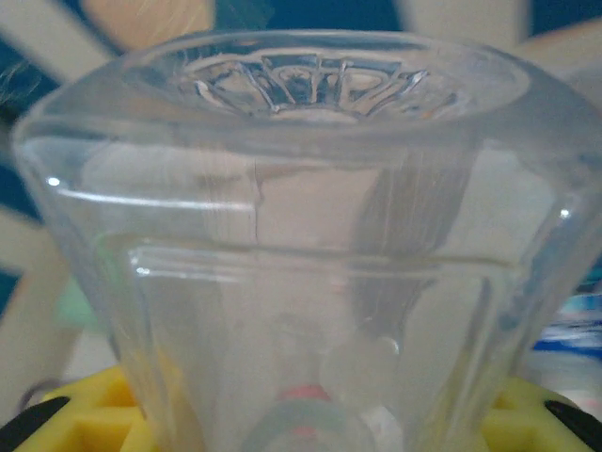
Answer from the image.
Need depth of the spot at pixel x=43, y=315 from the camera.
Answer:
80.0 cm.
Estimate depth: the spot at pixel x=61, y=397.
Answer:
6.6 cm.
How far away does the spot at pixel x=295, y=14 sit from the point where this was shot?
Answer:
46.4 cm.
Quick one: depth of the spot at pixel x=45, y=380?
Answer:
79.0 cm.
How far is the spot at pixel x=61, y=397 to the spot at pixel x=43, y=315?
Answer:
91.3 cm.
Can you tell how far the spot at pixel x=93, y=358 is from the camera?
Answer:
74.1 cm.
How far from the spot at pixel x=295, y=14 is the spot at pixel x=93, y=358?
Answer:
72.9 cm.
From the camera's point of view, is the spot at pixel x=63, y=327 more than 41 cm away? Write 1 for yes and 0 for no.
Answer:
1
